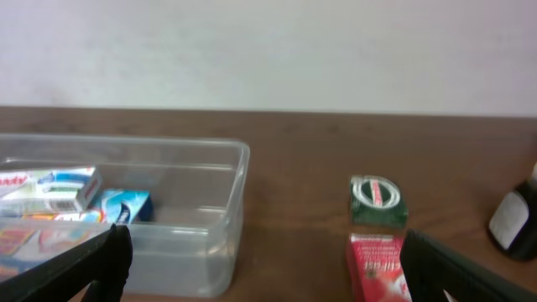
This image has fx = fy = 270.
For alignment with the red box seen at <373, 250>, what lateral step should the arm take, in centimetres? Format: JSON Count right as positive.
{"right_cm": 9.7}
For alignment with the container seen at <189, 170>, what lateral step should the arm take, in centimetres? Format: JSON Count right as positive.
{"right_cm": -8.9}
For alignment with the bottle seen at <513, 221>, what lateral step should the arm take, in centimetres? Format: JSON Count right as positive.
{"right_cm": 24.8}
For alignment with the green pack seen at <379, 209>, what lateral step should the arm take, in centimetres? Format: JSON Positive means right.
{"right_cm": 12.9}
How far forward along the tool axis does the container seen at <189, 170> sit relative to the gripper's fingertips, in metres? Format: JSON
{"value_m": 0.201}
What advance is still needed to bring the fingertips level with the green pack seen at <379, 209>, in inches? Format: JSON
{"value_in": 7.2}
